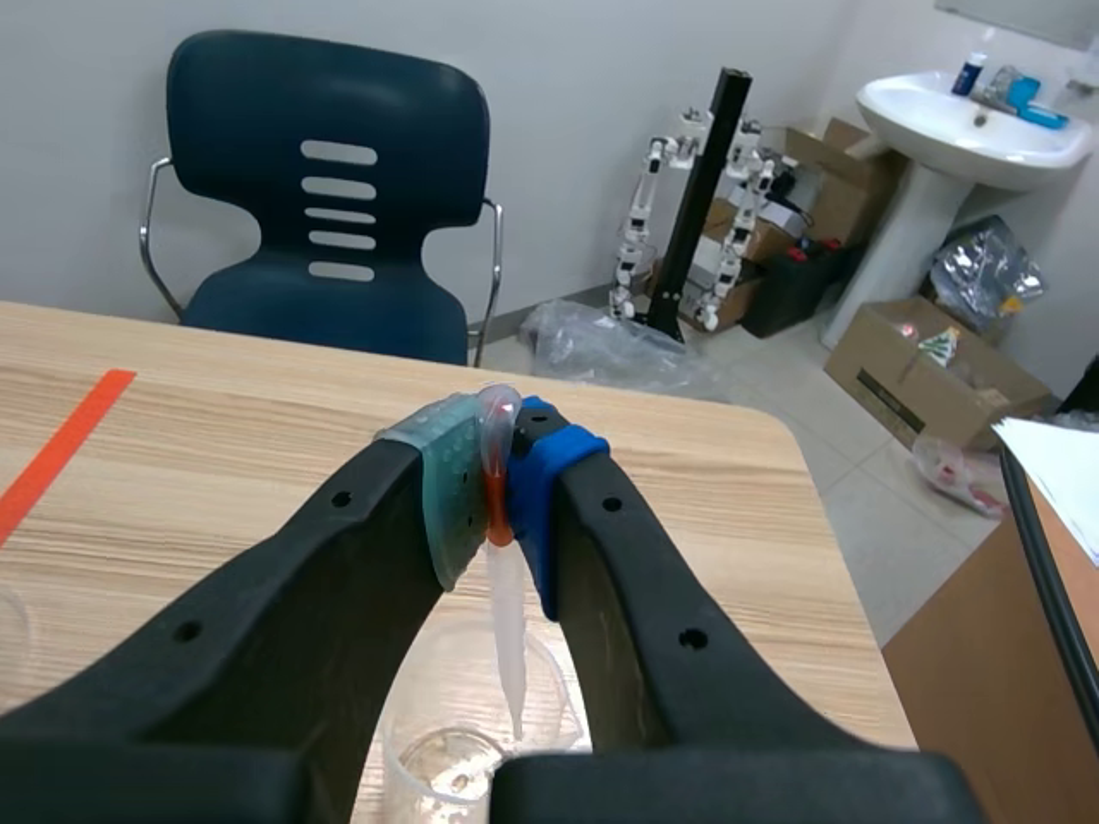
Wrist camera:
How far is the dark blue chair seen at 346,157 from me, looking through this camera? ~1023 millimetres.
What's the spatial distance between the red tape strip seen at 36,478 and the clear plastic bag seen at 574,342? ~1376 millimetres.
